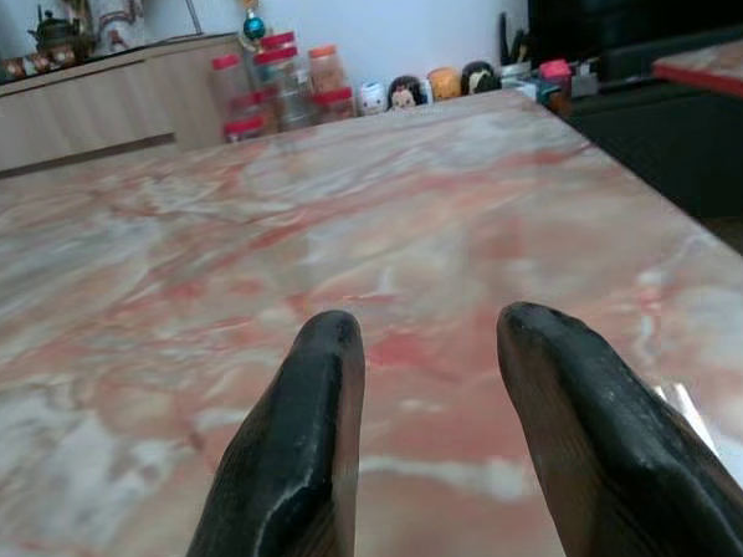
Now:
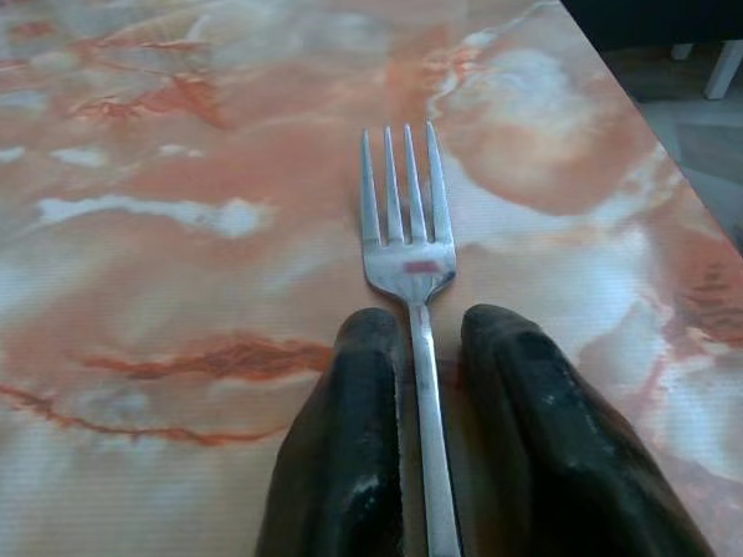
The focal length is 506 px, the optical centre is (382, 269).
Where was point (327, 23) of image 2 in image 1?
[500, 268]
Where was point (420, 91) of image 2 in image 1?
[621, 335]
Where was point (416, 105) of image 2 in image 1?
[625, 350]
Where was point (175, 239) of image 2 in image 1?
[453, 503]
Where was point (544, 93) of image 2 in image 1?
out of view
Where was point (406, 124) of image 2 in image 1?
hidden
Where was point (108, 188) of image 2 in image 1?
[368, 447]
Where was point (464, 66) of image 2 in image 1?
[651, 306]
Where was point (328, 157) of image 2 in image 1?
hidden
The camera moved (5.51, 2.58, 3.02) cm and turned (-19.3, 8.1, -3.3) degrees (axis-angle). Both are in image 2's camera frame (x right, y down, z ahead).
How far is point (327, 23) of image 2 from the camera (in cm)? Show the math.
Match in image 1: (500, 268)
Lens distortion: small
Corrected for the turn = (500, 268) rotated by (19.3, -8.1, 3.3) degrees = (435, 98)
Disparity in x = 435 - 327 = 108 px
Pixels from centre = 435 - 382 = 53 px
Depth = (focal length · move right - pixels from centre · move ahead) / disparity = (506 · 5.51 - 53 · 3.02) / 108 = (2788.06 - 160.06) / 108 = 2628 / 108 = 24.3 cm
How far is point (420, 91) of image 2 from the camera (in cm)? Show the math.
Match in image 1: (621, 335)
Lens distortion: small
Corrected for the turn = (621, 335) rotated by (19.3, -8.1, 3.3) degrees = (541, 175)
Disparity in x = 541 - 420 = 121 px
Pixels from centre = 541 - 382 = 159 px
Depth = (focal length · move right - pixels from centre · move ahead) / disparity = (506 · 5.51 - 159 · 3.02) / 121 = (2788.06 - 480.18) / 121 = 2307.88 / 121 = 19.1 cm
